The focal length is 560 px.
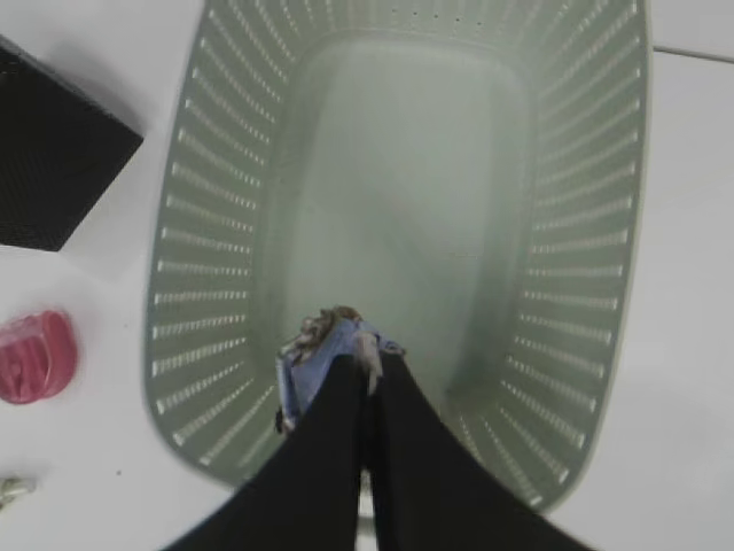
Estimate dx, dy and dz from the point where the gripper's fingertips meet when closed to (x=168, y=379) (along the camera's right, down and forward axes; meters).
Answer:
(-0.068, 0.018, 0.074)

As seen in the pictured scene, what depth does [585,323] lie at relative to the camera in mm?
203

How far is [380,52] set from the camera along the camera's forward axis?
28.1 cm

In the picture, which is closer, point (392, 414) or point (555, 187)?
point (392, 414)

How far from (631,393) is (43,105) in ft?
0.913

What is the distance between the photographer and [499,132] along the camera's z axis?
0.276 metres

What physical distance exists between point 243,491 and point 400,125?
23.0 centimetres

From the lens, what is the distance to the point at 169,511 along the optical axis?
0.270 m

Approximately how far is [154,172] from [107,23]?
8.2 cm

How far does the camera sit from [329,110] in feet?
0.922

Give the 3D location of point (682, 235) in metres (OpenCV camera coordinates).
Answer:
(0.150, -0.008, 0.271)

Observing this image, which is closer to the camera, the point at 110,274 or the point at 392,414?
the point at 392,414

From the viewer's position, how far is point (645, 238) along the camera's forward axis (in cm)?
27.3

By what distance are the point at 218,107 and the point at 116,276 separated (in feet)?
0.374

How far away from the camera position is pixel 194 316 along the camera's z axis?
0.217 meters

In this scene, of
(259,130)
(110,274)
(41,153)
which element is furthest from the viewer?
(110,274)

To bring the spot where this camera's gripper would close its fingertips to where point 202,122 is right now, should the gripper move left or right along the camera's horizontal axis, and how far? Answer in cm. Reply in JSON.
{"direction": "left", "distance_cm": 6.0}

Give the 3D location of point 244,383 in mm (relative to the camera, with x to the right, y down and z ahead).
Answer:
(-54, 56, 244)

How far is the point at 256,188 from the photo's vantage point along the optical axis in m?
0.263

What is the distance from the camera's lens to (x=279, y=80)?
26.5 centimetres

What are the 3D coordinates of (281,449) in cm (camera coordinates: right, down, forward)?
(-1.3, 2.8, 8.2)

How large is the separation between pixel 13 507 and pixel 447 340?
8.84 inches

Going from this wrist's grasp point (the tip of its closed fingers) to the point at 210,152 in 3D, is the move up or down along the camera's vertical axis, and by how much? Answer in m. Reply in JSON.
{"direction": "up", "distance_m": 0.065}

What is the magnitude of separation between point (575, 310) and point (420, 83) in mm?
135

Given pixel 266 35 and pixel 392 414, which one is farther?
pixel 266 35

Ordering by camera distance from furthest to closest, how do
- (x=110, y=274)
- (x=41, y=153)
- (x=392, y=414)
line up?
(x=110, y=274), (x=41, y=153), (x=392, y=414)

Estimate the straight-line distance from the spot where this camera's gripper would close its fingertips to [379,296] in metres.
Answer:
0.152
